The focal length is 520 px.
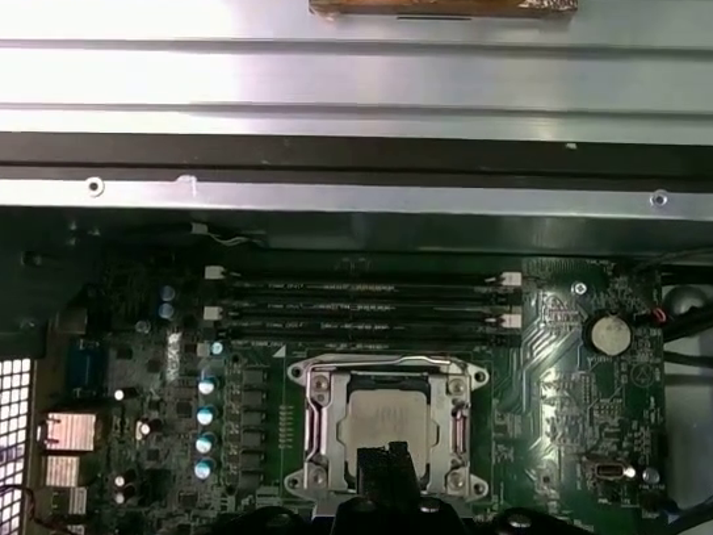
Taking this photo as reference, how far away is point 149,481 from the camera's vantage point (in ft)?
0.862

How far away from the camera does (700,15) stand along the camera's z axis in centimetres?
30.7

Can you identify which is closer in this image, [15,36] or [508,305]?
[508,305]

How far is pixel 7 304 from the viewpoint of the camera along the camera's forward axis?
0.615 feet

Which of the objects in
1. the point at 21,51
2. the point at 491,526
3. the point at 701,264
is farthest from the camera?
the point at 21,51

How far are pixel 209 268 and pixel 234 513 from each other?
12.4cm

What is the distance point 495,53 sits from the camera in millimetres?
307

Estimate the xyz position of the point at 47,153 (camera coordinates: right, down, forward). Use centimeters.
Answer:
(-7.6, -2.8, 12.7)

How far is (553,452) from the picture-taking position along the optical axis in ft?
0.869

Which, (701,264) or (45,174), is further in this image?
(701,264)

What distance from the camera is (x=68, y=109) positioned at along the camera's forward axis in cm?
30.5

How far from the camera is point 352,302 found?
271mm

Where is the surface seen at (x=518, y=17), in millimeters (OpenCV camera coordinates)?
(96, -148, 307)

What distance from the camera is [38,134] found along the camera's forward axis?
12.7cm

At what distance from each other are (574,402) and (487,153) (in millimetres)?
190

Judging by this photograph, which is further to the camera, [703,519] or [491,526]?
[703,519]

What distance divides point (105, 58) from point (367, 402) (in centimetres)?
25.0

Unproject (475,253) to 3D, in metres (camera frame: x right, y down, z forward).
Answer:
(0.062, -0.008, 0.272)

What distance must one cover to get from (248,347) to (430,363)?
3.69 inches

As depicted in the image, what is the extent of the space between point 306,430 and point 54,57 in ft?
0.861

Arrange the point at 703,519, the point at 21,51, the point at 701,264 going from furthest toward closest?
1. the point at 21,51
2. the point at 701,264
3. the point at 703,519

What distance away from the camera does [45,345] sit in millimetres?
241

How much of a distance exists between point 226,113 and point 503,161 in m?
0.222
